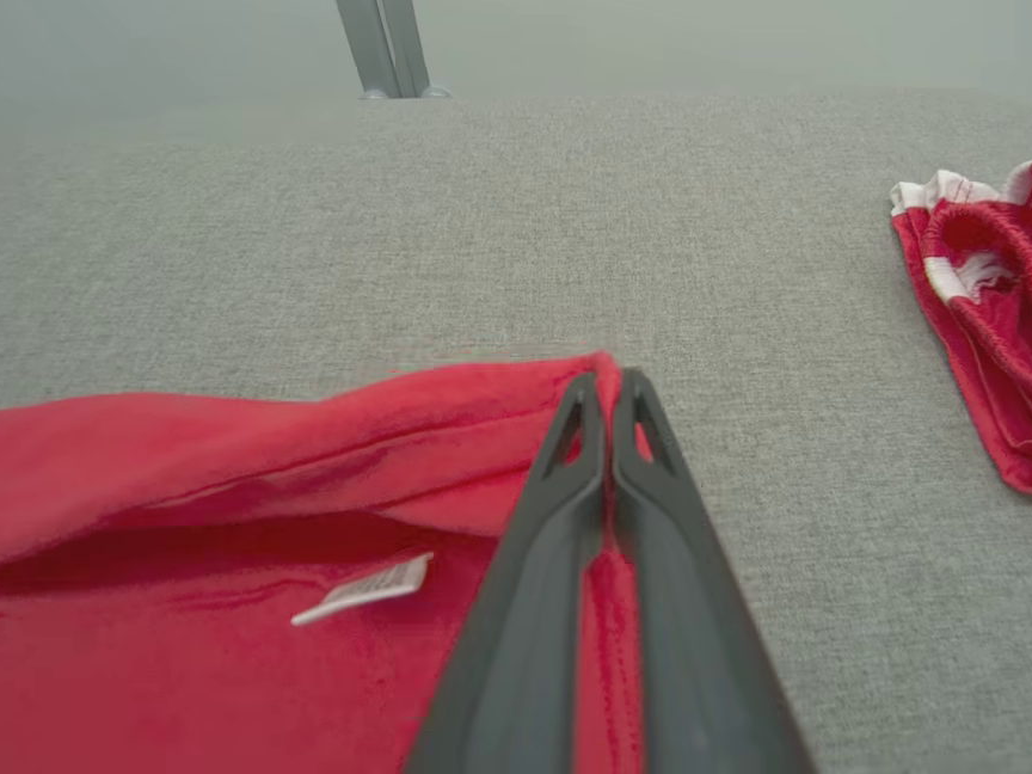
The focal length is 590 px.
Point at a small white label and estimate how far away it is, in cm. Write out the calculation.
Position in the image: (367, 588)
Opposite edges: (291, 620), (427, 570)
Size in the image = √((427 - 291)² + (620 - 570)²) = 145 px
Actual size ≈ 3.8 cm
Distance from the camera = focal length · actual size / size in the image = 590 · 3.8 / 145 = 15.5 cm
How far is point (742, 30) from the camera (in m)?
0.605
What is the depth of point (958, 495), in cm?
18.2
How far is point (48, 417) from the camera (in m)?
0.169
